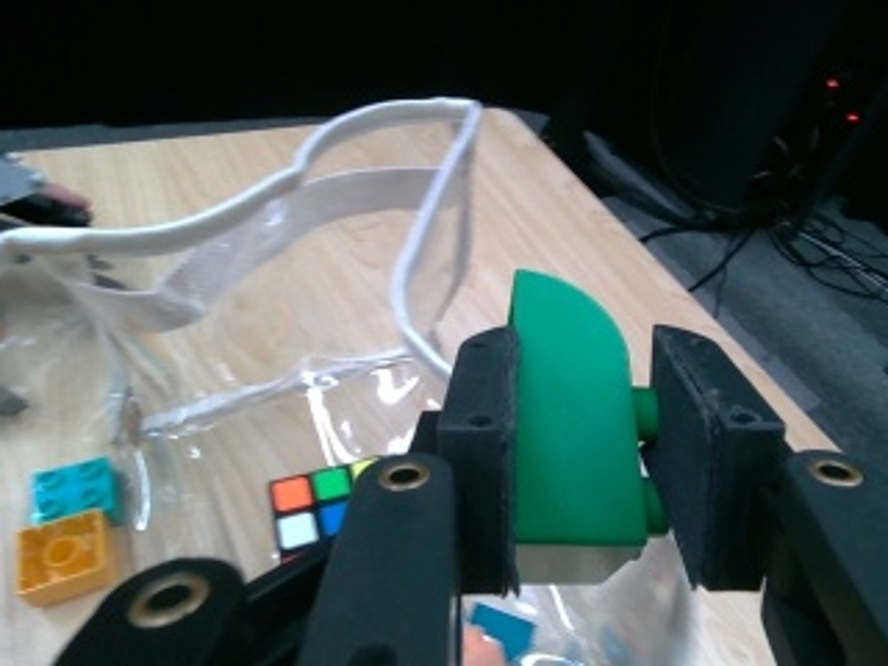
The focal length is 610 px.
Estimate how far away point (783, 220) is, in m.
1.808
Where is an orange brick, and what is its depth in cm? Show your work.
Pixel: (65, 553)
Opposite edges: (54, 523), (74, 598)
Apparent size = sqrt((74 - 54)**2 + (598 - 523)**2) = 78 px
Physical size ~ 3.6 cm
Depth = focal length * physical size / apparent size = 610 * 3.6 / 78 = 28.2 cm
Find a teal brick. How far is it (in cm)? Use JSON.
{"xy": [76, 487], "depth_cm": 29.5}
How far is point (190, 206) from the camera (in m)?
0.469
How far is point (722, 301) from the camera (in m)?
1.587
